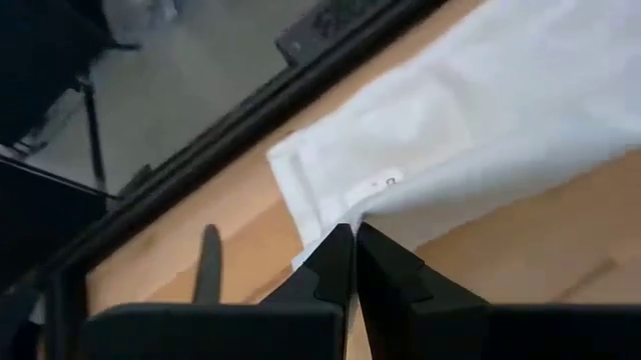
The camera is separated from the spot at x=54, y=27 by 1912 millimetres.
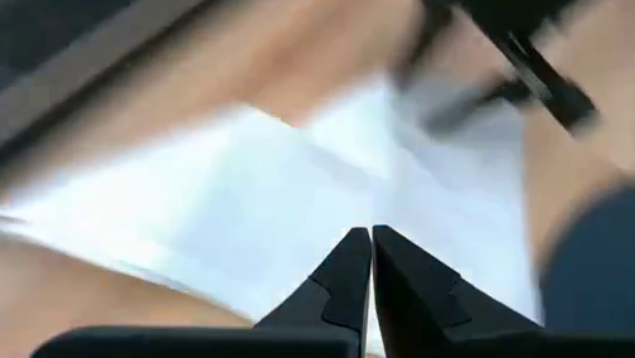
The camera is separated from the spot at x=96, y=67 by 283 millimetres.
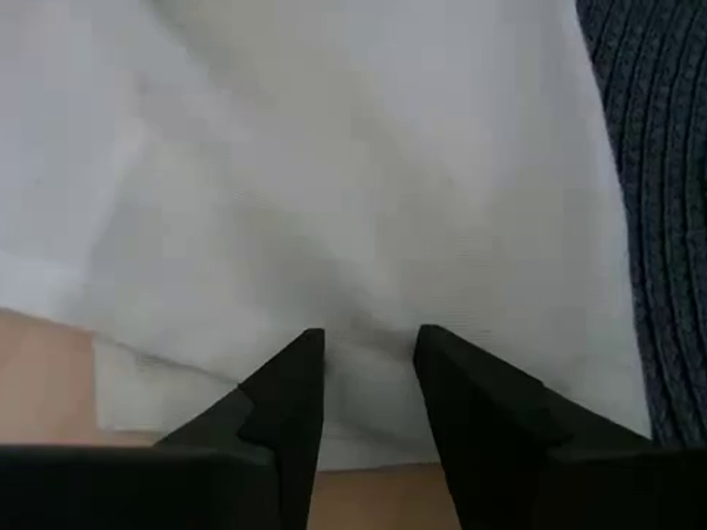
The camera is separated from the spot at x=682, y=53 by 123 millimetres.
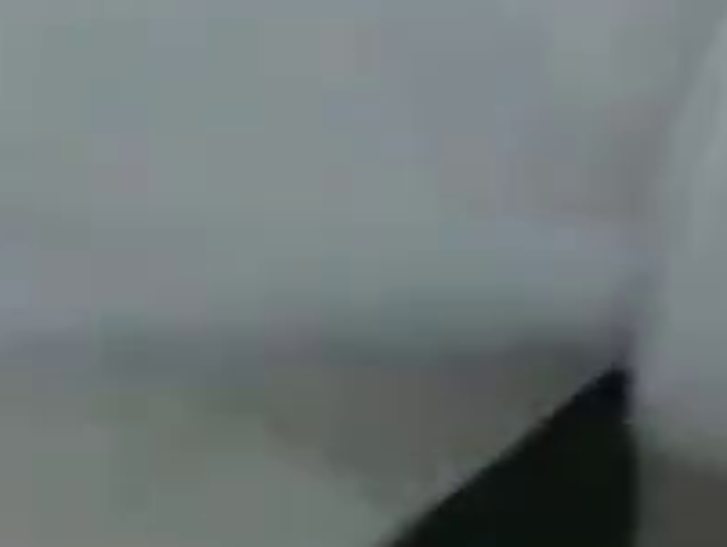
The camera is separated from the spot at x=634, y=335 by 117 millimetres.
